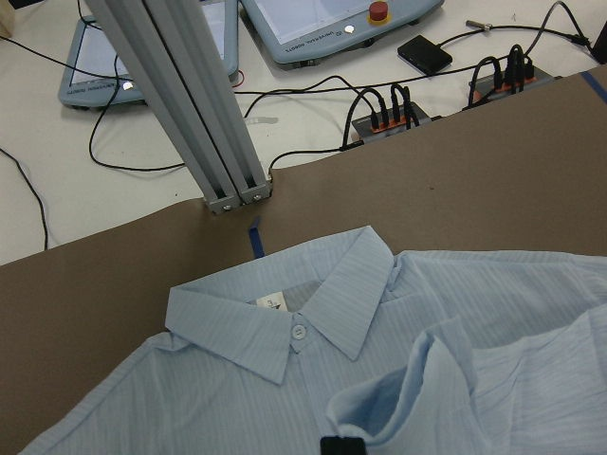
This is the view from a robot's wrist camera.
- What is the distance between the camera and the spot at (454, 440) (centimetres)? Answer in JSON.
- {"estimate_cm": 28.3}
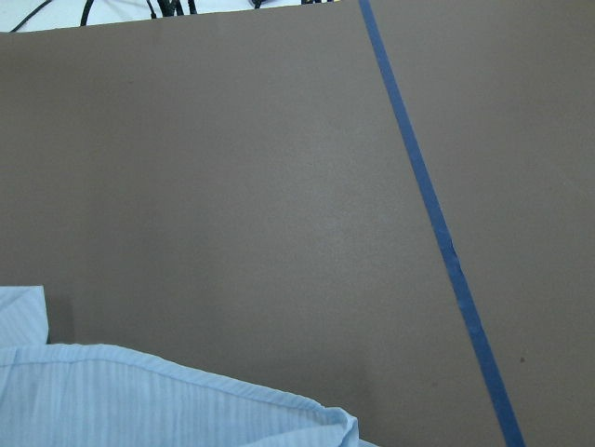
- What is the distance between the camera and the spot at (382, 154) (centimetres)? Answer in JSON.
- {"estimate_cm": 32.6}
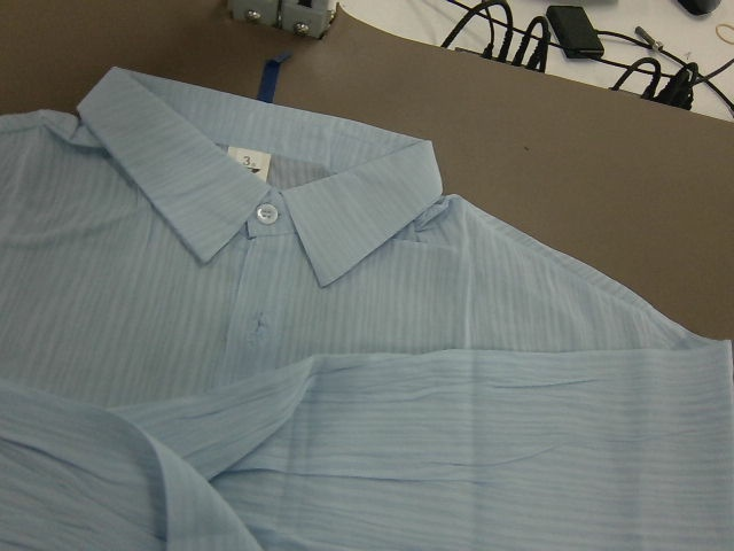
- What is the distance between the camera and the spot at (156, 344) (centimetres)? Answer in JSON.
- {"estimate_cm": 26.3}
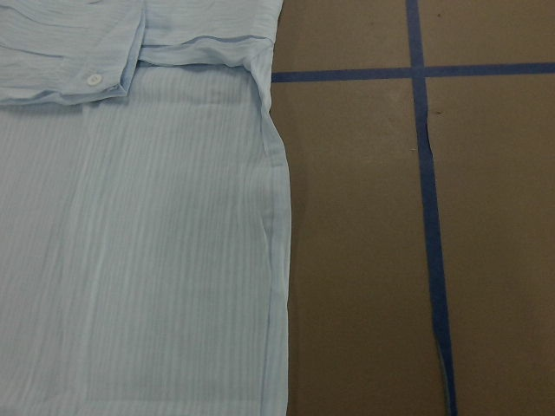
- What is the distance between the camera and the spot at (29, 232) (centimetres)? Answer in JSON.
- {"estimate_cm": 29.3}
